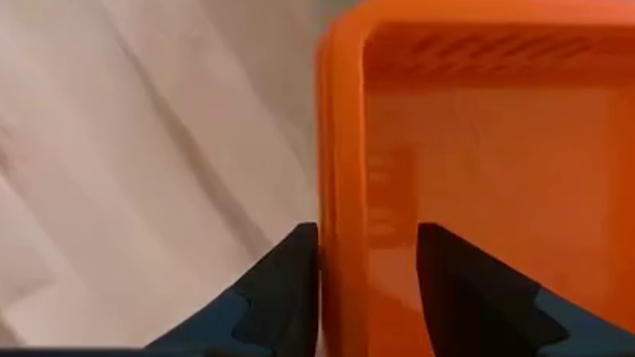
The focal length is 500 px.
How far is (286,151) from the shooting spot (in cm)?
29.9

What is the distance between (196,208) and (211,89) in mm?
69

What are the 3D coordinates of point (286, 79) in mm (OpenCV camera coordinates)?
(-18, -58, 293)

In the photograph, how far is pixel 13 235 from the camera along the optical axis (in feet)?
0.907

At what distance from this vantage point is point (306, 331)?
85mm

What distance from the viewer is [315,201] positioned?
0.307 m

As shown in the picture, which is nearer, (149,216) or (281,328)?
(281,328)

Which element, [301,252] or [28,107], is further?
[28,107]

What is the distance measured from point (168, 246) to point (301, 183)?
0.279ft

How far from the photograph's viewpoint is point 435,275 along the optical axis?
9.2 cm

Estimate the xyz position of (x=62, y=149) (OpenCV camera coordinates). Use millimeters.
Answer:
(-138, -16, 275)

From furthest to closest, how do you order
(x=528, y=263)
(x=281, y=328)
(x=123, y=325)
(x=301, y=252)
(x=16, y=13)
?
(x=123, y=325) → (x=16, y=13) → (x=528, y=263) → (x=301, y=252) → (x=281, y=328)

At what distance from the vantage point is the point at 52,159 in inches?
10.80

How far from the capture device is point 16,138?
26.9cm

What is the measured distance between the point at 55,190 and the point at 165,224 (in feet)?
0.201

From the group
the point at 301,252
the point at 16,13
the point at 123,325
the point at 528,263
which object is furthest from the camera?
the point at 123,325

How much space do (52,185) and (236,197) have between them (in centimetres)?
10.0

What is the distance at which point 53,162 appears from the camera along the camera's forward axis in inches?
10.82

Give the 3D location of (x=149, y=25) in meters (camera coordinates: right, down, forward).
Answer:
(-0.092, -0.084, 0.273)

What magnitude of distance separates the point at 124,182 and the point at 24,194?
0.172 feet

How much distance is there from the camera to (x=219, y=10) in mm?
279

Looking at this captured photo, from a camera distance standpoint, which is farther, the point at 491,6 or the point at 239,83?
the point at 239,83

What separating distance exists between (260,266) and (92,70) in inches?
9.05
